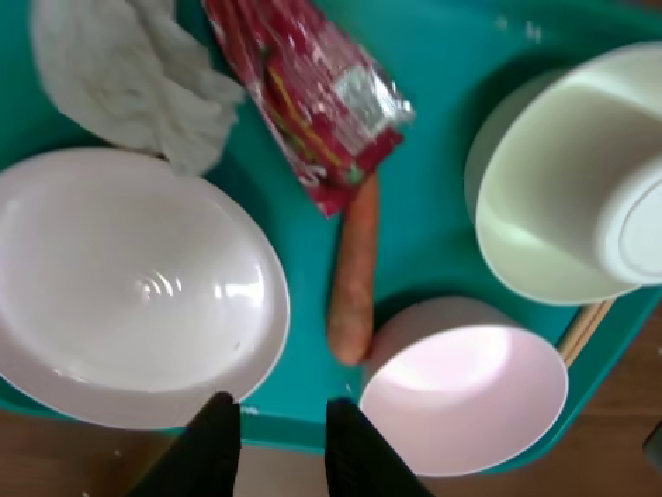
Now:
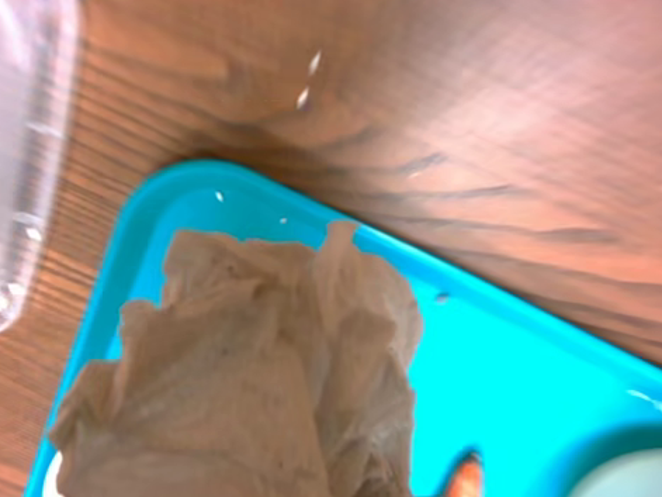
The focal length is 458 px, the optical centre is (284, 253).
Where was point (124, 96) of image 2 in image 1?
out of view
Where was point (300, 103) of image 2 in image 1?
out of view
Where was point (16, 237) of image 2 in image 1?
out of view
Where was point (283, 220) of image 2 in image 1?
out of view
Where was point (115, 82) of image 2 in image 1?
out of view
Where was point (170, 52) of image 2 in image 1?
out of view
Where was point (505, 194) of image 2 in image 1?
out of view
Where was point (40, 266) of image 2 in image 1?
out of view
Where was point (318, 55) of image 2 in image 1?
out of view
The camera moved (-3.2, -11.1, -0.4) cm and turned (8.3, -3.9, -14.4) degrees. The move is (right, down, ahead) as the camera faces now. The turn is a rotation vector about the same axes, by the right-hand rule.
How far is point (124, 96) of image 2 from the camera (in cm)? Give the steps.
Same point in image 1: out of view, so can't triangulate
Depth ≈ 20.6 cm
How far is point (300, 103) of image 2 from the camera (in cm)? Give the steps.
Same point in image 1: out of view, so can't triangulate
Depth ≈ 19.7 cm
